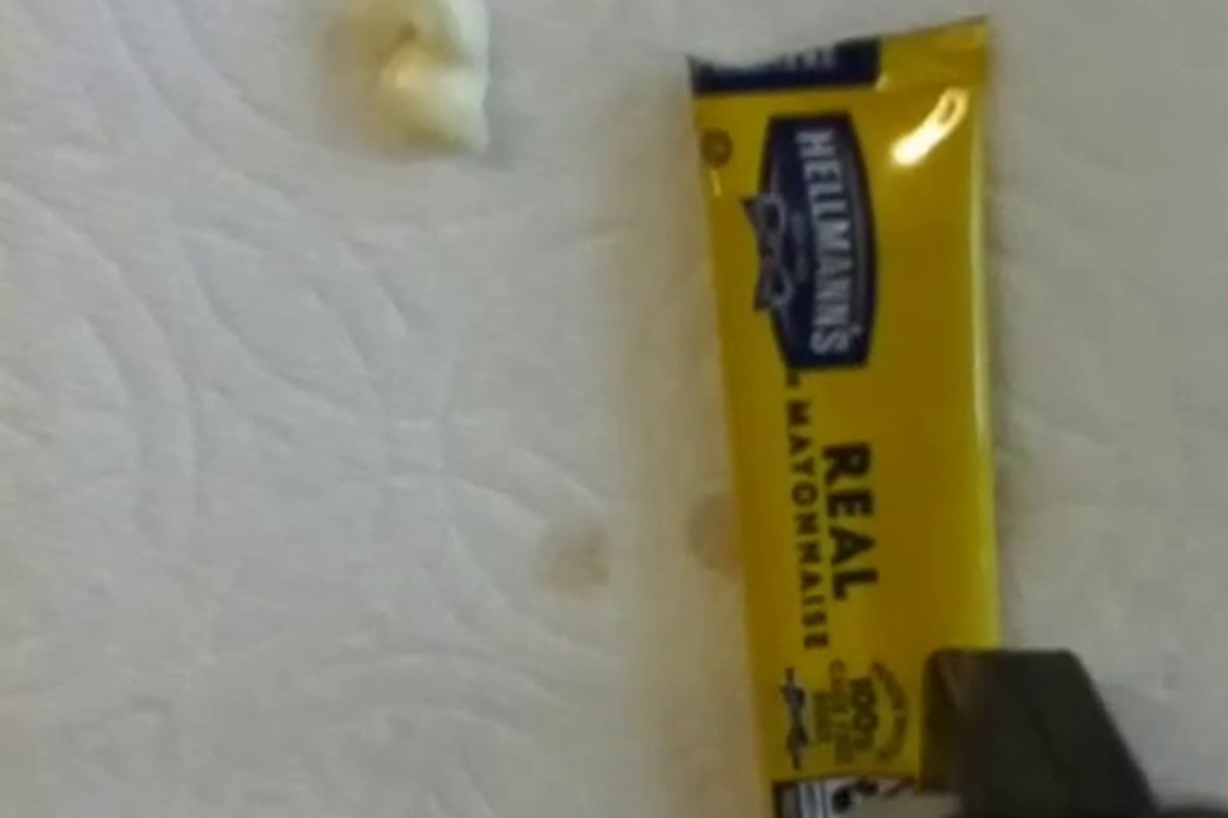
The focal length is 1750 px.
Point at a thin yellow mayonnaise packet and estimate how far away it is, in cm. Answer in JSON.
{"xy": [847, 389], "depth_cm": 17.7}
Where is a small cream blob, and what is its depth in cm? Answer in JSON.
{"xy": [430, 60], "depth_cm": 17.0}
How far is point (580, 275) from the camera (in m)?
0.179
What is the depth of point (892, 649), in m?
0.187
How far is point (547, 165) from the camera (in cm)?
17.5
